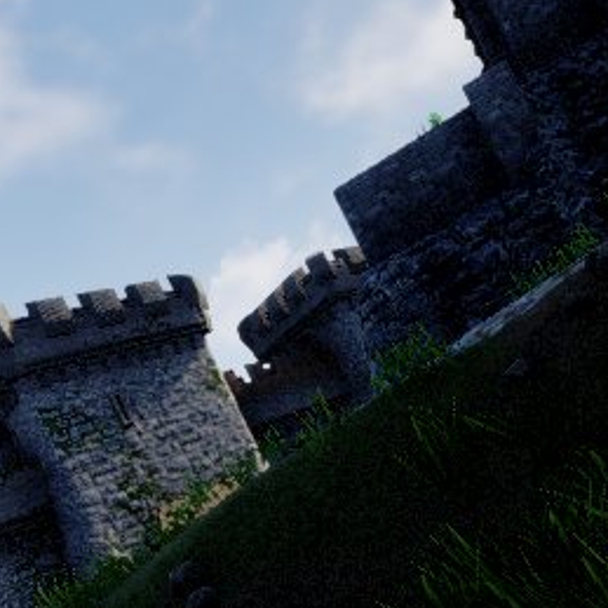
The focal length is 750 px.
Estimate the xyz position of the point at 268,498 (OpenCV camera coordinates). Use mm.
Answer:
(-266, 1603, 6181)

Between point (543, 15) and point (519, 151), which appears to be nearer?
point (519, 151)

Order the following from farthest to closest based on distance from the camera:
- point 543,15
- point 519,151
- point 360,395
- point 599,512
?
1. point 360,395
2. point 543,15
3. point 519,151
4. point 599,512

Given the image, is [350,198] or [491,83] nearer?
[491,83]

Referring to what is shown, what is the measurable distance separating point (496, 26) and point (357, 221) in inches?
236

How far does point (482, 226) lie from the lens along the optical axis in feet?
46.7

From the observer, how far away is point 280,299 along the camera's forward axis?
53.3 meters

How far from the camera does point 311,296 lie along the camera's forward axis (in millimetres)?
51110

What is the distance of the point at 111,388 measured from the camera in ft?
130

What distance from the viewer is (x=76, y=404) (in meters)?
38.3

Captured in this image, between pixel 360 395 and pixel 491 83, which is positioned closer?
pixel 491 83

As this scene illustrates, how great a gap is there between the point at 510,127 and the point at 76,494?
28.7 meters

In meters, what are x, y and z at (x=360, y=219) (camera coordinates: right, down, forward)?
(1.26, -1.73, 15.98)

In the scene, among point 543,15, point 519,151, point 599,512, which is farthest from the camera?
point 543,15

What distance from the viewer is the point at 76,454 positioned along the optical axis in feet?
122

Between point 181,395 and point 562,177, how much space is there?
3046cm

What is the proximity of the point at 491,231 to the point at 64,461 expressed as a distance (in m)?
28.1

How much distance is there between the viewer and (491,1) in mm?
15997

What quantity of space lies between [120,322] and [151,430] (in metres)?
5.75

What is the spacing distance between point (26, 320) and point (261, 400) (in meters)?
14.0

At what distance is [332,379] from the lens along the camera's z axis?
5032 cm

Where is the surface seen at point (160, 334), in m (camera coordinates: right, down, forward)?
(-7.21, 1.77, 41.88)

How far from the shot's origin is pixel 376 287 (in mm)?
14614
